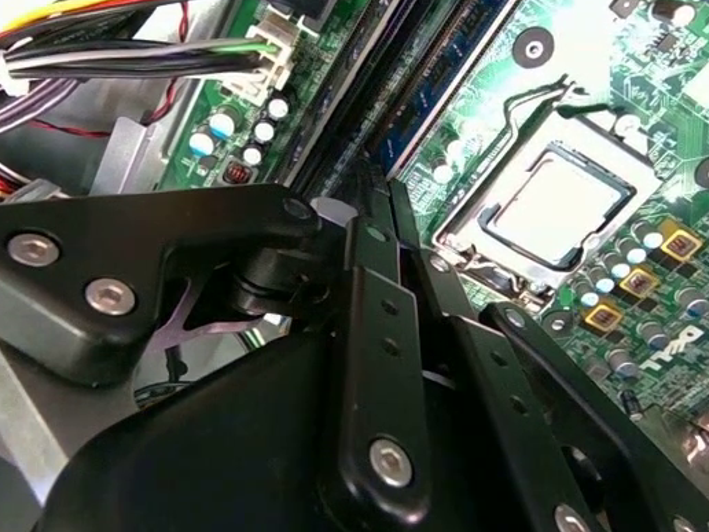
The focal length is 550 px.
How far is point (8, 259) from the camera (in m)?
0.072
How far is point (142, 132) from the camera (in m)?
0.184
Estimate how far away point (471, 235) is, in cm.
18.6
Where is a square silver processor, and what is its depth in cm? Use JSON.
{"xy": [569, 183], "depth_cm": 17.4}
